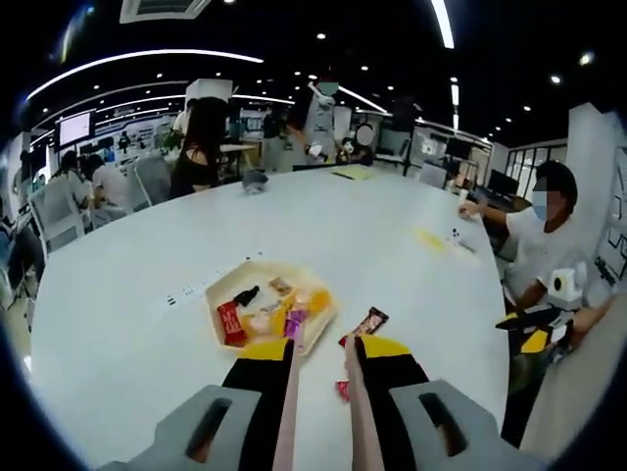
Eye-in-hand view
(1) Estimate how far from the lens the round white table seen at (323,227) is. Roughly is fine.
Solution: 62 cm
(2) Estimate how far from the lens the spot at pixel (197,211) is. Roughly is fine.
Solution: 63 cm
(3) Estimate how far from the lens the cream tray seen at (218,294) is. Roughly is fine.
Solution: 32 cm
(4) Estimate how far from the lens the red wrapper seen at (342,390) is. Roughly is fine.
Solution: 21 cm
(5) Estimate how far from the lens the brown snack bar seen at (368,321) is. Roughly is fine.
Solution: 31 cm
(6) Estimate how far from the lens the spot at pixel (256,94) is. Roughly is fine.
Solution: 447 cm
